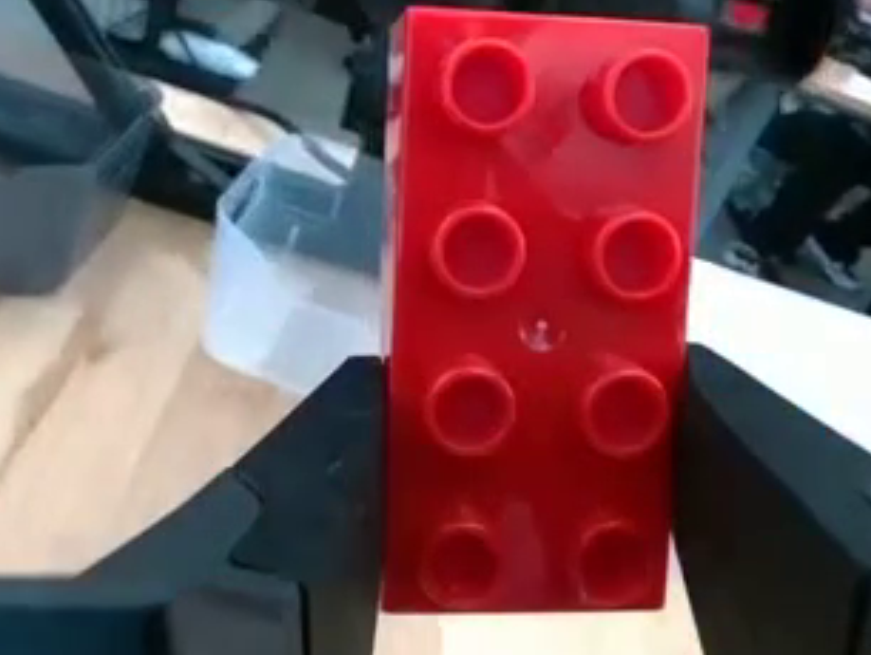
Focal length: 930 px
Prompt: Edge to edge, how wide is the red block? In inches, please. No need to be exact.
Response: 1in

